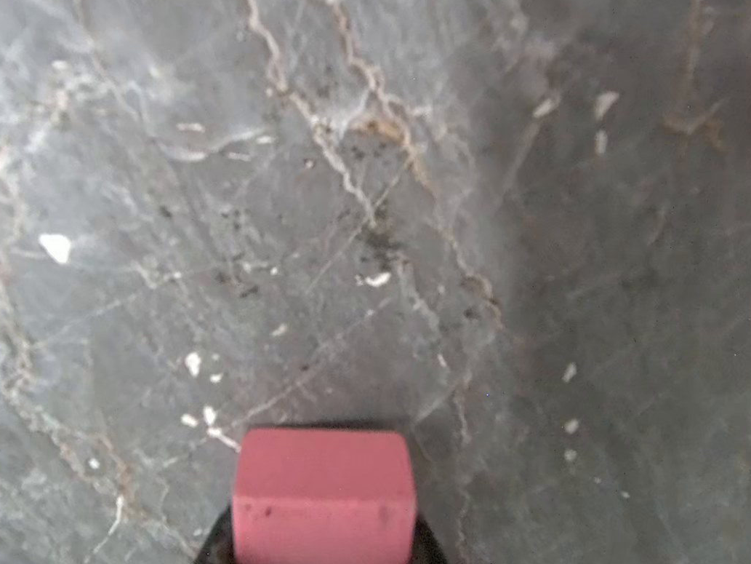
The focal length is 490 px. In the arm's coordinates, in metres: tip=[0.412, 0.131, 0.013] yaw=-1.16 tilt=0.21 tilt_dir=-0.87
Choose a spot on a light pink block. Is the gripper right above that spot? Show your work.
Light pink block: pixel (320, 538)
Spot straight below the gripper: (328, 537)
Error right in the picture ≈ -0.004 m
Error up in the picture ≈ 0.016 m
Picture right, in the arm's axes = (cos(yaw), sin(yaw)) = (cos(-1.16), sin(-1.16)) = (0.399, -0.917)
Picture up, in the arm's axes = (-sin(yaw), cos(yaw)) = (0.917, 0.399)
Move = error right × picture right + error up × picture up = -0.004 × (0.399, -0.917) + 0.016 × (0.917, 0.399) = (0.013, 0.010) m
New position = tip + move = (0.412, 0.131) + (0.013, 0.010) = (0.425, 0.141) m
Length of the move = √(0.013² + 0.010²) = 0.016 m
Lined up (within 0.02 m)? 0.016 < 0.02, so yes
